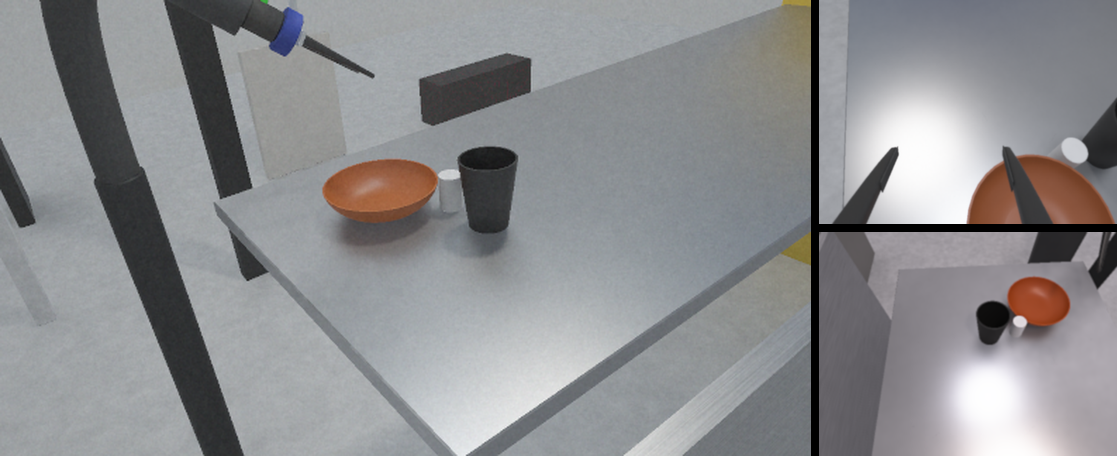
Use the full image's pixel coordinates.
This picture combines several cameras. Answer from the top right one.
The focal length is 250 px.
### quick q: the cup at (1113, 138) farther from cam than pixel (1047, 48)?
no

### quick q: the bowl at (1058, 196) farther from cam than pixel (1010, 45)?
no

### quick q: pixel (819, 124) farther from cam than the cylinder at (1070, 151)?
yes

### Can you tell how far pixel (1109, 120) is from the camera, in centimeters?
32.0 centimeters.

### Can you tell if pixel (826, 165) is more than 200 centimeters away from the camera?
no

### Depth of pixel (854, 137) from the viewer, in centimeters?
Pixel (854, 137) sits about 36.4 centimeters away.

